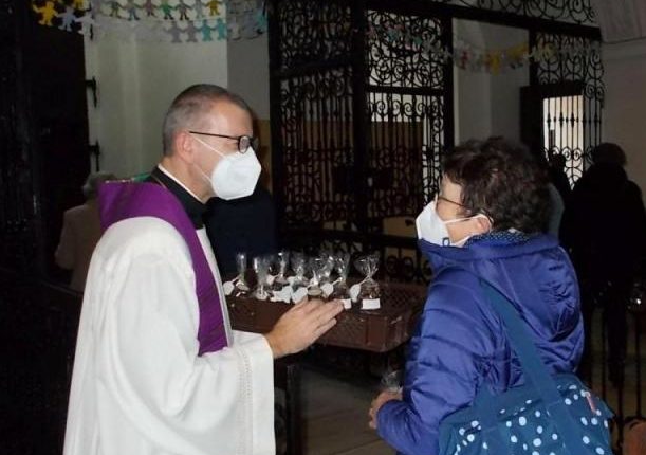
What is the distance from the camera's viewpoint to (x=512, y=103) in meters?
11.4

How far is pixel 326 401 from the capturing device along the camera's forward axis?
17.2 feet

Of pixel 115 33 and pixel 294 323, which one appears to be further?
pixel 115 33

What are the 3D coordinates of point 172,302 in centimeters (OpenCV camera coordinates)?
(-35, 17, 182)

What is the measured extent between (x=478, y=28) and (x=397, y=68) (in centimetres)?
394

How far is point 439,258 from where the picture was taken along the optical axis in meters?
1.70

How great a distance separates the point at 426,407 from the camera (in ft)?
5.23

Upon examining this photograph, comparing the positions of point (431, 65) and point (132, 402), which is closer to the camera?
point (132, 402)

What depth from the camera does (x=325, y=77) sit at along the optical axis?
5.69m

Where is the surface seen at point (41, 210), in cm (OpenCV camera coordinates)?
(-137, -9, 383)

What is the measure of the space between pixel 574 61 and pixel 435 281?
8134 mm

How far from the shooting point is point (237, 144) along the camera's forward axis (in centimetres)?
208

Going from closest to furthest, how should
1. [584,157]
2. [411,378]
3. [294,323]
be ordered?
[411,378] → [294,323] → [584,157]

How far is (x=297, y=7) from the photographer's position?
582 centimetres

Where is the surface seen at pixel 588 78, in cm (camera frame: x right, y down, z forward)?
(317, -178, 880)

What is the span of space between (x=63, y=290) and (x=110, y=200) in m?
1.30

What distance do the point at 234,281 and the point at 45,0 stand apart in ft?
10.2

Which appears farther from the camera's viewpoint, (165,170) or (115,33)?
(115,33)

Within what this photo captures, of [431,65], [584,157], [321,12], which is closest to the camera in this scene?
[321,12]

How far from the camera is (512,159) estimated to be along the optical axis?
1.76 meters

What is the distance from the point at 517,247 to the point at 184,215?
86 centimetres

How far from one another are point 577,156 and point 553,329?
7776mm

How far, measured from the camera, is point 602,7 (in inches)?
321
